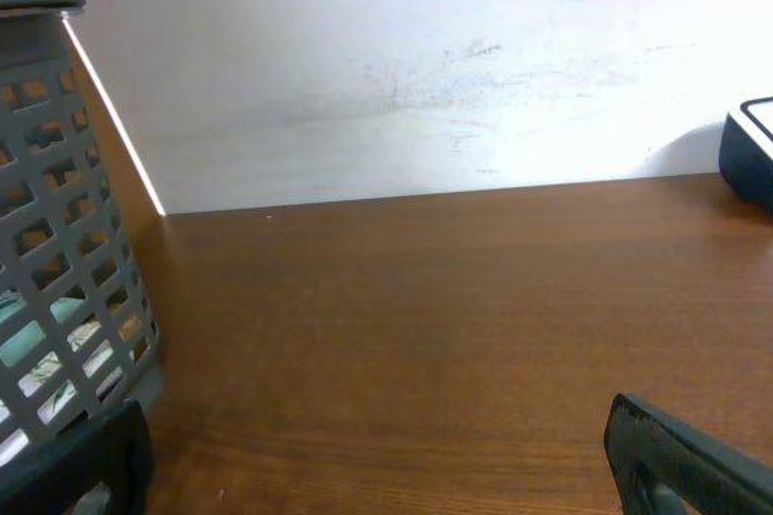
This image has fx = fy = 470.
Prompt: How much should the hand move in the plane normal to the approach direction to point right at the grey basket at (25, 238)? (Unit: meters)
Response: The alignment correction needed for the grey basket at (25, 238) in the gripper frame is 0.200 m left and 0.031 m down.

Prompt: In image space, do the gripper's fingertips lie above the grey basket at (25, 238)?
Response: No.

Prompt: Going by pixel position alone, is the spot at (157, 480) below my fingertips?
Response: Yes.

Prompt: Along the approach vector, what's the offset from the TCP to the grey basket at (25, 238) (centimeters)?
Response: Projected onto the approach axis, the distance from the fingertips to the grey basket at (25, 238) comes to 16.6 cm.

